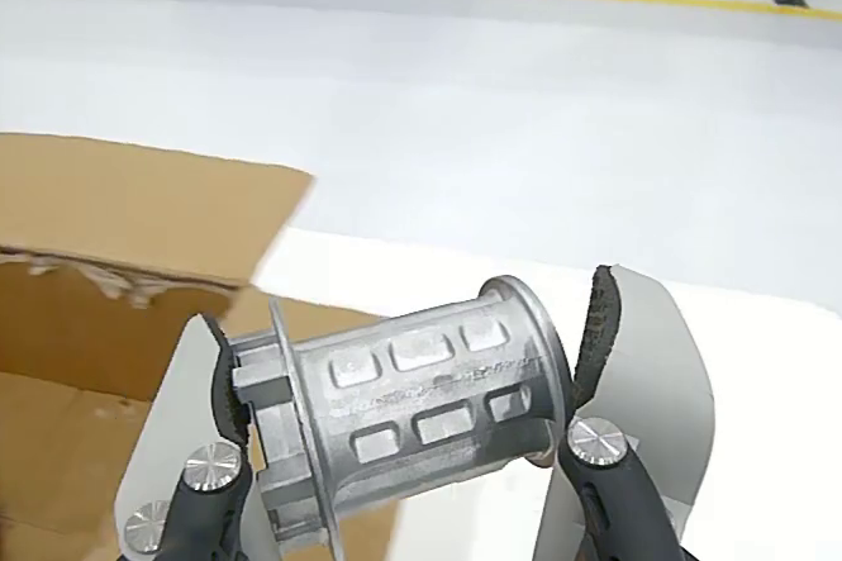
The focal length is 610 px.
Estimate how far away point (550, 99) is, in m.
2.082
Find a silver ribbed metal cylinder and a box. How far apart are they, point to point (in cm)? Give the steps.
Silver ribbed metal cylinder: pixel (396, 423), depth ≈ 14.8 cm
Box: pixel (62, 207), depth ≈ 39.5 cm
Gap across the image ≈ 26.0 cm
Depth gap = 39.5 - 14.8 = 24.7 cm
Distance = √(gap across the image² + depth gap²) = √(26.0² + 24.7²) = 35.9 cm
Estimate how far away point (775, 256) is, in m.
1.598
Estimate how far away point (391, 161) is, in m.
1.822
